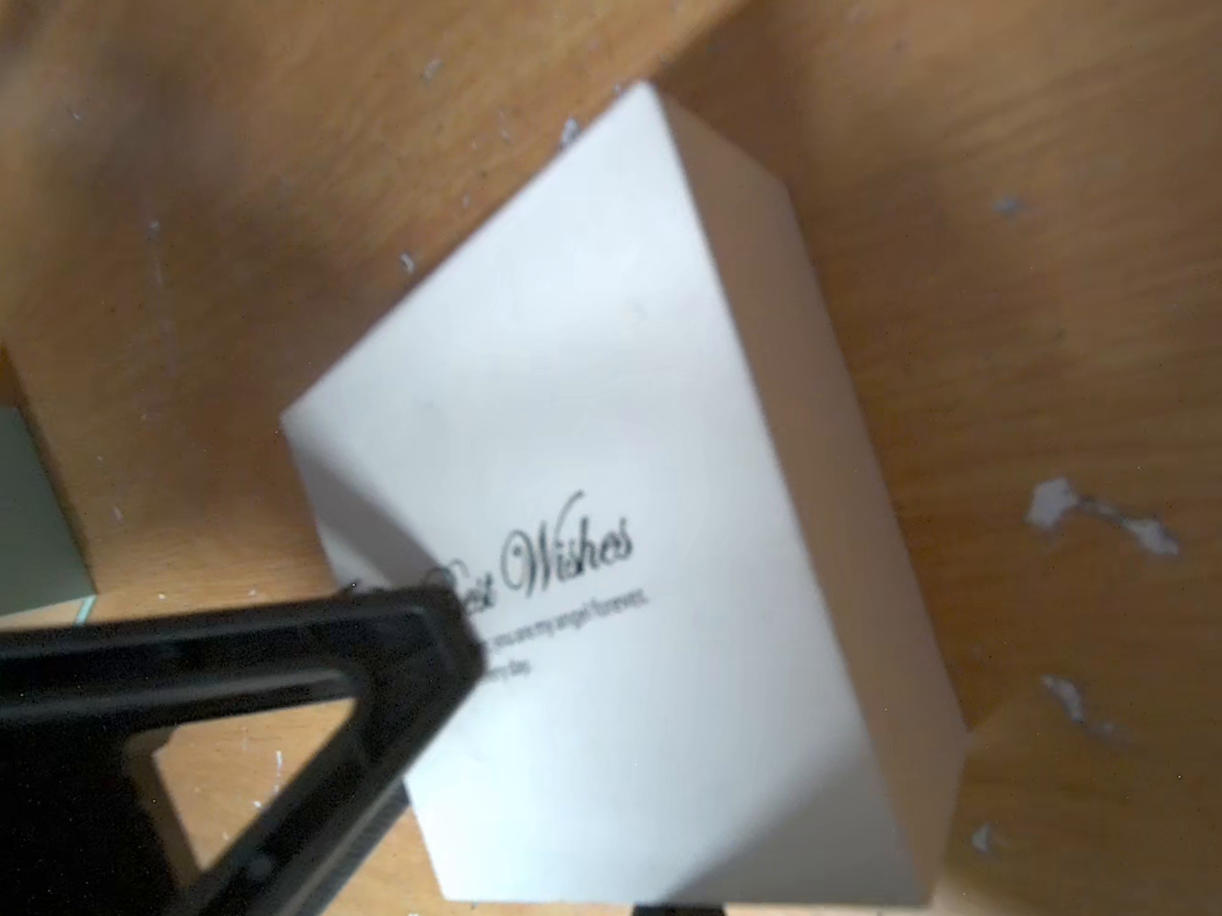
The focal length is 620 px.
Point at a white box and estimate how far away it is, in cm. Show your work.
Pixel: (588, 426)
Opposite edges: (501, 211), (735, 901)
Span in pixels = √((735 - 501)² + (901 - 211)²) = 729 px
Actual span ≈ 7.9 cm
Distance = focal length × actual span / span in pixels = 620 × 7.9 / 729 = 6.7 cm
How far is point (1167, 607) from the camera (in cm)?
7.2
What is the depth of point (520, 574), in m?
0.079
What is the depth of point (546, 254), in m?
0.070
